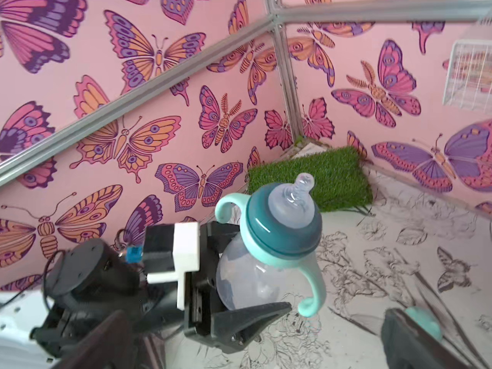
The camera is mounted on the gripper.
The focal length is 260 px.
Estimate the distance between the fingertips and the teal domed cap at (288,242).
100 millimeters.

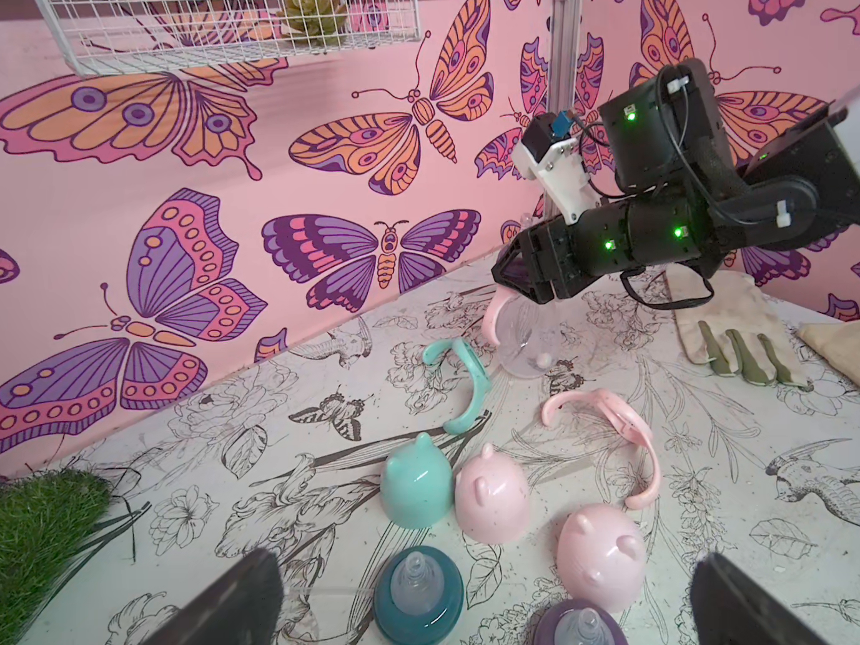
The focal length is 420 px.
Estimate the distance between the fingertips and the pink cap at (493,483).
259 millimeters.

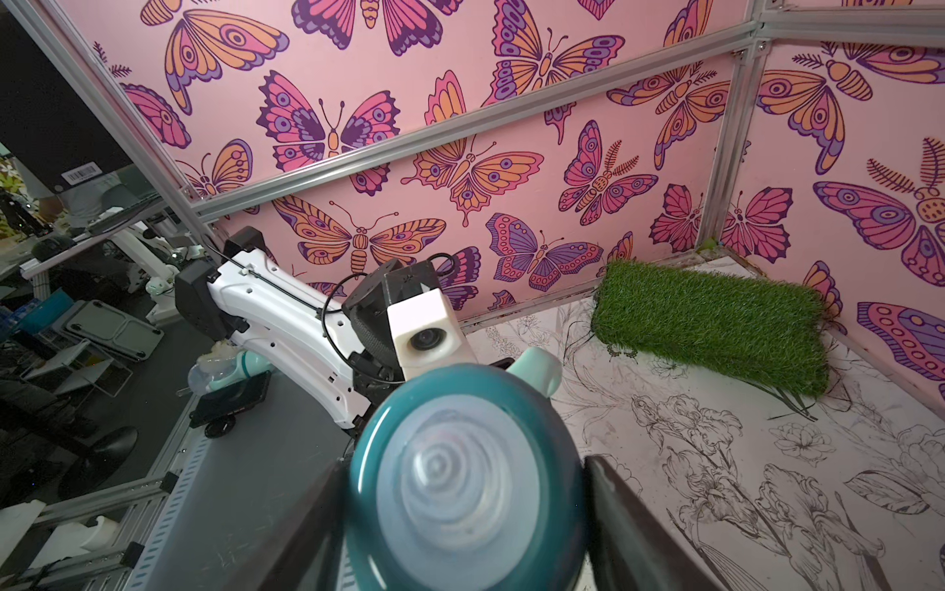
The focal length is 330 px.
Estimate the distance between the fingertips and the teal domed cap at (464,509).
24 millimeters.

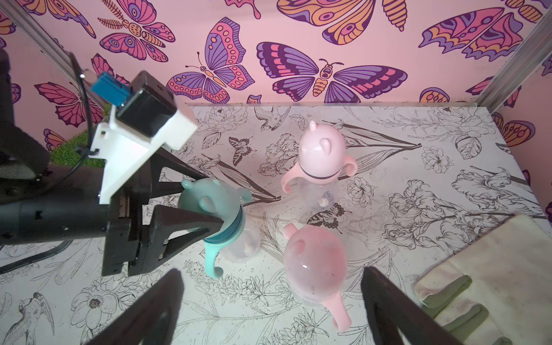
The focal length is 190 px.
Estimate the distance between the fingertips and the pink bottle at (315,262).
97 millimeters.

